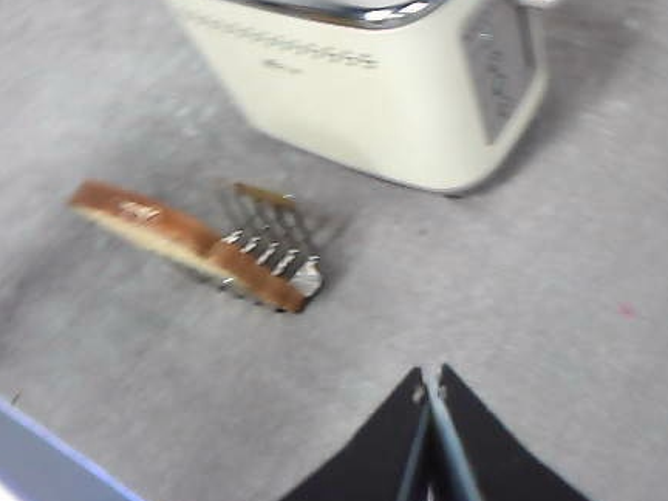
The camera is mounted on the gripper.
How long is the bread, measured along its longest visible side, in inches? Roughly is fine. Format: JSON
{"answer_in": 6}

